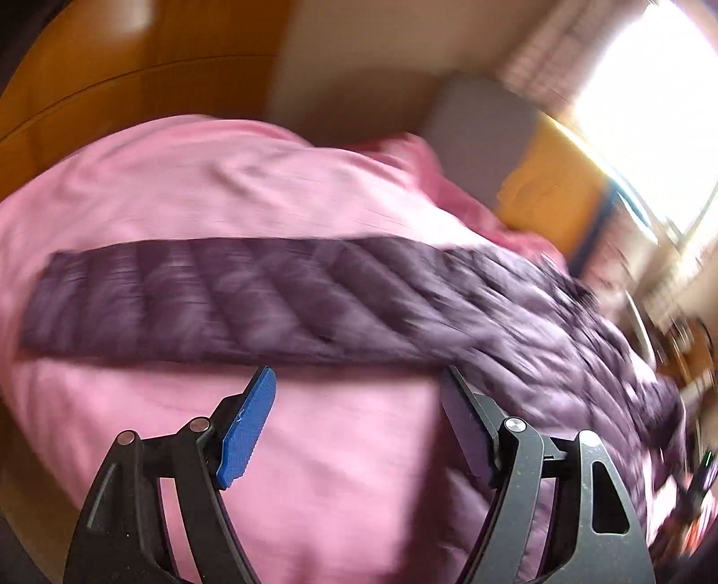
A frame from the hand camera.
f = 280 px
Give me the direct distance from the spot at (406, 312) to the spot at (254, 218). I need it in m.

roughly 0.205 meters

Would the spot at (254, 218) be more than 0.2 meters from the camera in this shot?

yep

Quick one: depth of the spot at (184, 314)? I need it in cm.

roughly 18.2 centimeters

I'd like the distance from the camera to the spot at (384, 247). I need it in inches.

roughly 11.2 inches

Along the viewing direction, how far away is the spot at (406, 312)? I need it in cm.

roughly 23.3 centimeters

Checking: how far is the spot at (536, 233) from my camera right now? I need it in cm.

roughly 88.9 centimeters

